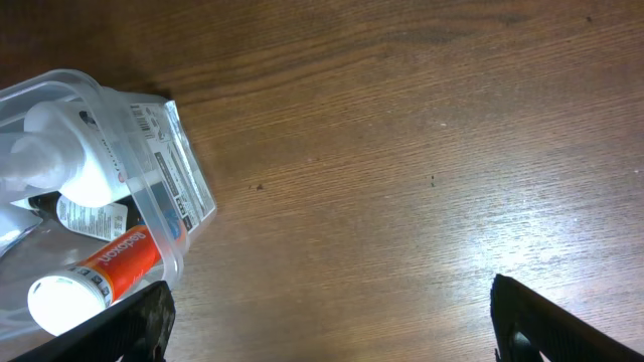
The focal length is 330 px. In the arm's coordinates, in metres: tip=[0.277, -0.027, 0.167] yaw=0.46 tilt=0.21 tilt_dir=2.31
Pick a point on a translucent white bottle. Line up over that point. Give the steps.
Translucent white bottle: pixel (56, 156)
Spot straight below the gripper: (333, 173)
Error right in the picture ≈ -0.132 m
Error up in the picture ≈ 0.031 m
Picture right, in the arm's axes = (cos(yaw), sin(yaw)) = (cos(0.46), sin(0.46)) = (0.896, 0.444)
Picture up, in the arm's axes = (-sin(yaw), cos(yaw)) = (-0.444, 0.896)
Move = error right × picture right + error up × picture up = -0.132 × (0.896, 0.444) + 0.031 × (-0.444, 0.896) = (-0.132, -0.031) m
Target = tip + move = (0.277, -0.027) + (-0.132, -0.031) = (0.145, -0.058) m
Distance to move = √((-0.132)² + (-0.031)²) = 0.136 m
Lined up already (within 0.02 m)? 0.136 ≥ 0.02, so no
